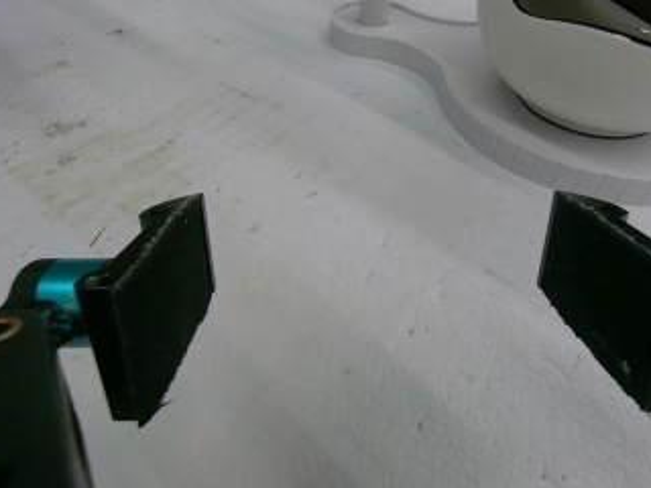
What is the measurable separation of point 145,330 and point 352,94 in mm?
213

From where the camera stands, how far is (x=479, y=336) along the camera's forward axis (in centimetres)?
15.6

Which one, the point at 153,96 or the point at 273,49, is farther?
the point at 273,49

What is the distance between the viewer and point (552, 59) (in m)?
0.17

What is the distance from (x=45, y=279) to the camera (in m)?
0.08

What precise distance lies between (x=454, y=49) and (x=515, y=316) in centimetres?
17.7

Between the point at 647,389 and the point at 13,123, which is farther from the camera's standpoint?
the point at 13,123

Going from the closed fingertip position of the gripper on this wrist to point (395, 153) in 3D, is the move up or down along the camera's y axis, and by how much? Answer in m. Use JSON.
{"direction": "up", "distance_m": 0.052}

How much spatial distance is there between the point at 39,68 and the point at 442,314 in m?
0.29

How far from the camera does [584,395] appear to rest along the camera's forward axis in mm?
142

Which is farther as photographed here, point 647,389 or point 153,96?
point 153,96

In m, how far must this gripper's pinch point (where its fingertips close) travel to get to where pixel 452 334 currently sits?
0.06

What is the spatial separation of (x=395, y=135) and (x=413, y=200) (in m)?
0.05

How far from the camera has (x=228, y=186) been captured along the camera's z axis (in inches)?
8.32

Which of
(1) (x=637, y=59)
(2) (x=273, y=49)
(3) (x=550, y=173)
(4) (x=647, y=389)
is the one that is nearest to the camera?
(4) (x=647, y=389)

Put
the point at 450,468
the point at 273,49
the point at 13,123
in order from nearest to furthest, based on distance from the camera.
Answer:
1. the point at 450,468
2. the point at 13,123
3. the point at 273,49

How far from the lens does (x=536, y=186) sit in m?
0.21

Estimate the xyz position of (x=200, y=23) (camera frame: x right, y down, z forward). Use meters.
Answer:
(-0.092, -0.163, 0.328)

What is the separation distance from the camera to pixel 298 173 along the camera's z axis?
21.5 centimetres

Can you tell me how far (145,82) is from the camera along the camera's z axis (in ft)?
0.90

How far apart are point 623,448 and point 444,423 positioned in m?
0.05

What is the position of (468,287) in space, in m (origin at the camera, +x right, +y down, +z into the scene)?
(0.056, 0.017, 0.170)

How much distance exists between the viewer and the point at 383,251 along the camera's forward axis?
7.21 inches

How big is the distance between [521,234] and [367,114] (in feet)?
0.36

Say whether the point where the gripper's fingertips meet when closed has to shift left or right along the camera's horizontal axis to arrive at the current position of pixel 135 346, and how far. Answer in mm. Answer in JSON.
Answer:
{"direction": "left", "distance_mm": 45}

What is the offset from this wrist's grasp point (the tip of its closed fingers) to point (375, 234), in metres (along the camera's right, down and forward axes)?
(0.009, -0.010, 0.077)

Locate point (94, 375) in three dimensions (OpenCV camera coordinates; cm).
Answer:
(-7.8, 4.4, 15.1)
